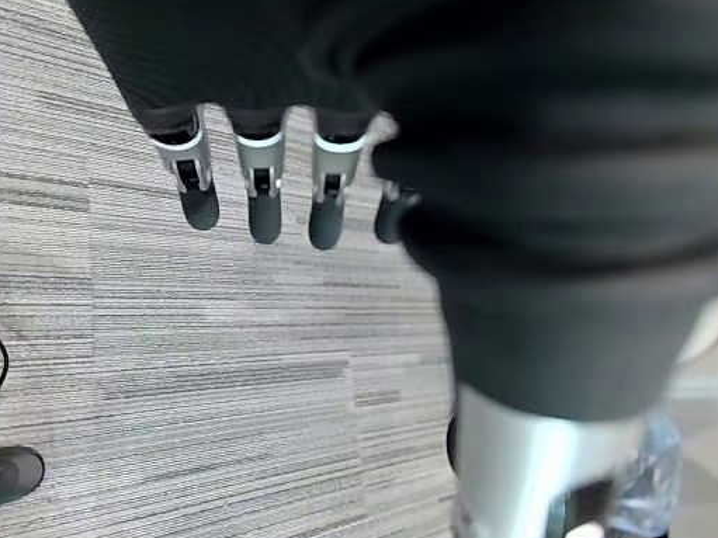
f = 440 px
Range to the point at x=99, y=6? Answer: 6.8 centimeters
Tell which is farther away: the point at x=110, y=492 or the point at x=273, y=55. Answer: The point at x=110, y=492
Estimate the camera's range to the point at x=492, y=513. Answer: 8.3 centimeters
Which is farther away in this picture, the point at x=274, y=249 or the point at x=211, y=63? Answer: The point at x=274, y=249
Where along the depth axis is the point at x=281, y=426, counting from the camera? Answer: 67.2 centimeters
